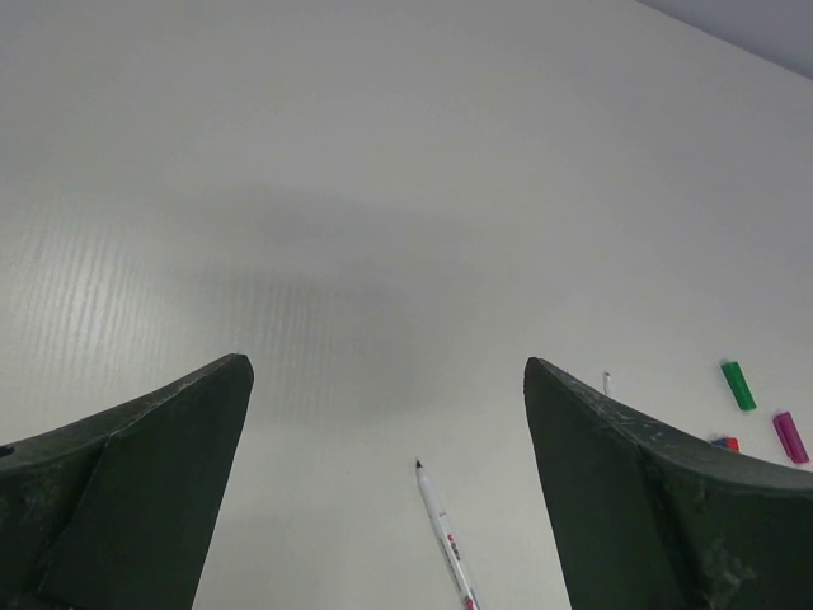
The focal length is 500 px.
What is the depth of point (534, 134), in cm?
42.0
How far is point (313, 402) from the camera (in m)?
0.28
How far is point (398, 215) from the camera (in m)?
0.34
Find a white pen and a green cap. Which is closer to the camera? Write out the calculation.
White pen: pixel (441, 528), depth ≈ 28.5 cm
Green cap: pixel (732, 371), depth ≈ 40.8 cm
Comparison: 28.5 < 40.8
Answer: white pen
